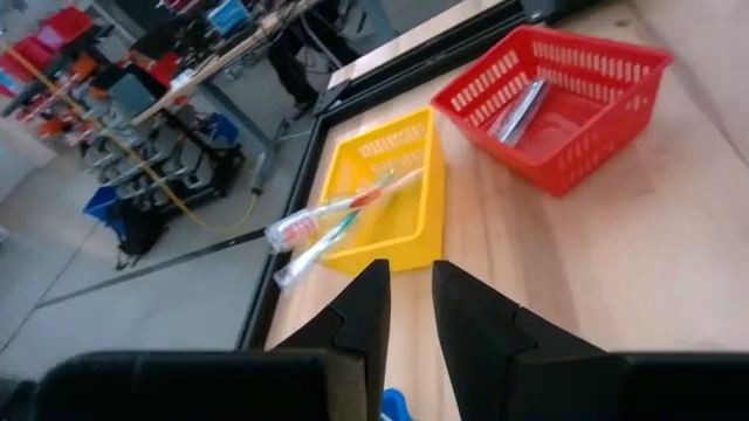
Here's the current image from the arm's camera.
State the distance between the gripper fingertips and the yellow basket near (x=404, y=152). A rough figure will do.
291mm.
